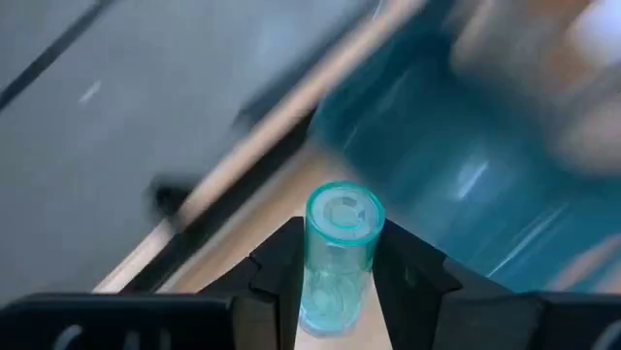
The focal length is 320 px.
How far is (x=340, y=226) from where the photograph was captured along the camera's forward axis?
87 mm

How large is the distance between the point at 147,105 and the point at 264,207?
1.242 metres

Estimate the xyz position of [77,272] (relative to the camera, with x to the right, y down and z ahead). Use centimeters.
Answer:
(-97.5, 39.5, 128.7)

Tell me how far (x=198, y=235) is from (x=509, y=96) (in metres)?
0.300

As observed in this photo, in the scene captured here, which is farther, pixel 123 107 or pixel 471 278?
pixel 123 107

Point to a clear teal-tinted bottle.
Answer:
(339, 255)

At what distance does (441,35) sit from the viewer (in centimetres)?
28.0

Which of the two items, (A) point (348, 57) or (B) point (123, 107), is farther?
(B) point (123, 107)

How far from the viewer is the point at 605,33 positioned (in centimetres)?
26.1

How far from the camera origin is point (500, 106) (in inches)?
10.50

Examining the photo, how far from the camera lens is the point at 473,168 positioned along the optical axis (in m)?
0.267

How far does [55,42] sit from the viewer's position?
1.398 meters

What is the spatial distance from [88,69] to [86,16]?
0.815ft

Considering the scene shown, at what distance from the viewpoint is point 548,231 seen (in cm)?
25.4

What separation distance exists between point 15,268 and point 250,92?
1.270 metres

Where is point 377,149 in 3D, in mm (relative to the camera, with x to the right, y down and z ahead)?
(59, -25, 282)

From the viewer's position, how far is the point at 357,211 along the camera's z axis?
0.091 meters
